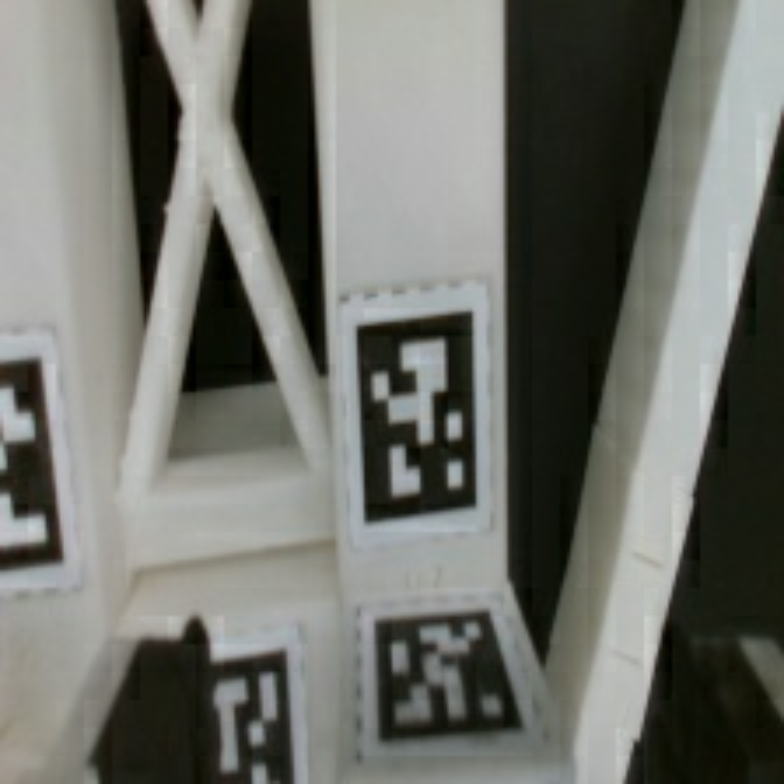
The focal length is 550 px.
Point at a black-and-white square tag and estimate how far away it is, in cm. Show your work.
Location: (414, 376)
Edge pixels: (344, 417), (487, 412)
Span in pixels = sqrt((487 - 344)**2 + (417 - 412)**2) = 143 px
Physical span ~ 2.4 cm
Depth = focal length * physical span / span in pixels = 550 * 2.4 / 143 = 9.2 cm
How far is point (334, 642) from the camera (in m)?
0.098
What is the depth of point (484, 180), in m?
0.088
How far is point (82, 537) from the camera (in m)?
0.093
